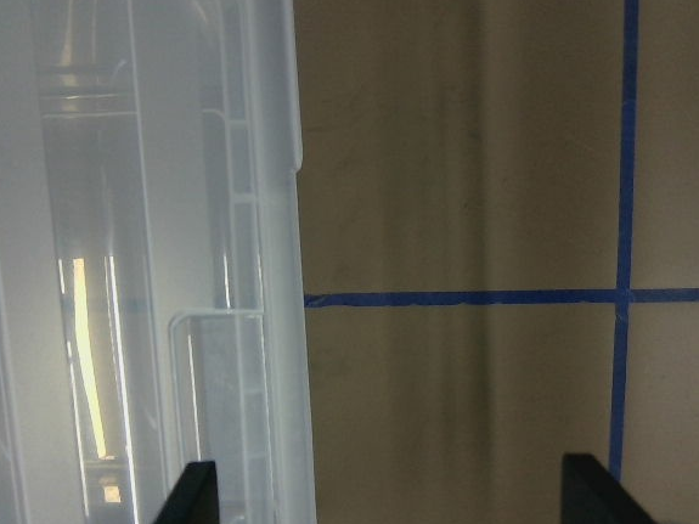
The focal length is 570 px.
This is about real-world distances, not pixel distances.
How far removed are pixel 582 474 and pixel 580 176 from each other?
306mm

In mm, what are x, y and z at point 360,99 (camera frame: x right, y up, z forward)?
(7, 112, 389)

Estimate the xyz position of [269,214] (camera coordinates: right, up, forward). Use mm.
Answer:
(-31, 18, 218)

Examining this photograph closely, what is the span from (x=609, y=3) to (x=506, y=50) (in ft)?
0.251

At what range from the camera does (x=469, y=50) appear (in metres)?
0.387

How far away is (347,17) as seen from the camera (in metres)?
0.383

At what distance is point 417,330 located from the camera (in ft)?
1.339

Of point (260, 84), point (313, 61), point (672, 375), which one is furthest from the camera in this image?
point (672, 375)

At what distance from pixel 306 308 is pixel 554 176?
19.8 cm

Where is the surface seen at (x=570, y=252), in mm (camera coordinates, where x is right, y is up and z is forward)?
(157, 7, 404)

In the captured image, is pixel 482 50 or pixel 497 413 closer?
pixel 482 50

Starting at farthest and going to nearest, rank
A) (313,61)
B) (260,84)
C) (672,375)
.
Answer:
(672,375) > (313,61) > (260,84)

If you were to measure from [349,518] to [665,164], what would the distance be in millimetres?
343

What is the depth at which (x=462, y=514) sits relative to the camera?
42.4 cm

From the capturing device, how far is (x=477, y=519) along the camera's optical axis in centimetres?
42.5

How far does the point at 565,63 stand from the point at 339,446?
31.5 centimetres

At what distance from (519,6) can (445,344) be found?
9.39 inches

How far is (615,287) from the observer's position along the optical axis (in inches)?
16.04

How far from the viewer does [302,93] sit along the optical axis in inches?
15.28

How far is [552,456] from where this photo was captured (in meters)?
0.420

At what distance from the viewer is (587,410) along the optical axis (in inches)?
16.40

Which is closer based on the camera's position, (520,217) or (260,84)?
(260,84)

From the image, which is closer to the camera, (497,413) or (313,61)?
(313,61)
